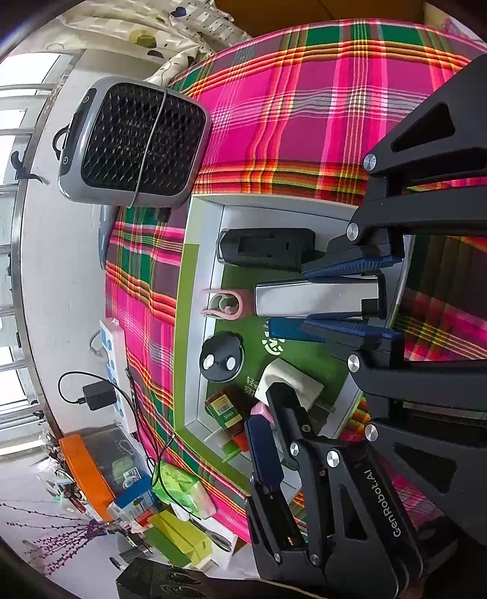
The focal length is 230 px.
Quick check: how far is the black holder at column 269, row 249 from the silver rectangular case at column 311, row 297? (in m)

Estimated: 0.039 m.

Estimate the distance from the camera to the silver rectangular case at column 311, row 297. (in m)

Roughly 0.120 m.

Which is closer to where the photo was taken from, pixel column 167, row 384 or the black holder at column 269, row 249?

Closer: the black holder at column 269, row 249

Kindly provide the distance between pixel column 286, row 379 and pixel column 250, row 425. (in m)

0.043 m or so.

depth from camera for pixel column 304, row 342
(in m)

Looks like 0.152 m.

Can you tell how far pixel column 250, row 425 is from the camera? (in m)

The camera is 0.144 m from pixel column 250, row 425.

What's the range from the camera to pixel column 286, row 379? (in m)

Roughly 0.143 m from the viewpoint.

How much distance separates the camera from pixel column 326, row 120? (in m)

It's 0.118 m away.

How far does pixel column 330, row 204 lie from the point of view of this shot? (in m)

0.098 m or so.

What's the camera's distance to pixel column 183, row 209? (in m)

Its depth is about 0.209 m.

